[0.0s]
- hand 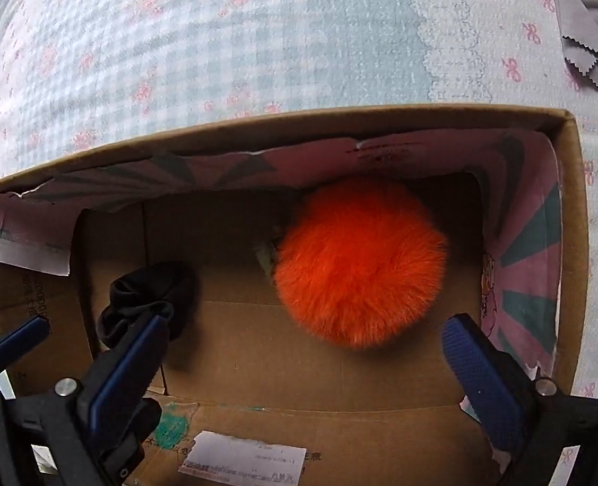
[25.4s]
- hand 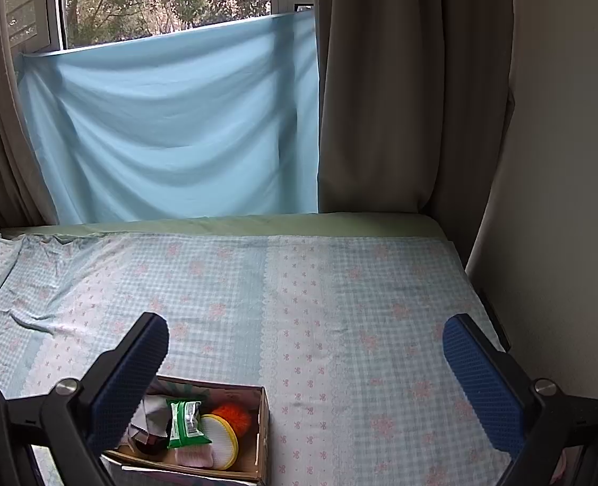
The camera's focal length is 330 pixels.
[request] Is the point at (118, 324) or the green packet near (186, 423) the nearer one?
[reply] green packet near (186, 423)
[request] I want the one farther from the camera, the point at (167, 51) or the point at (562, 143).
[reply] point at (167, 51)
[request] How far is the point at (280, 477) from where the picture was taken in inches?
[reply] 18.0
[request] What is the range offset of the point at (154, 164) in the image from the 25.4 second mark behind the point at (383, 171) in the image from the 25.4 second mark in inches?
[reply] 8.4
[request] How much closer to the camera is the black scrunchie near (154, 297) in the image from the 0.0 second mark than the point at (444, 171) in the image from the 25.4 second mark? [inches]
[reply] 29.6
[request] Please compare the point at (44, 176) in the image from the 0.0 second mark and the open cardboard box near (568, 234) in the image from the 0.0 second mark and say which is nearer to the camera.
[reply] open cardboard box near (568, 234) in the image from the 0.0 second mark
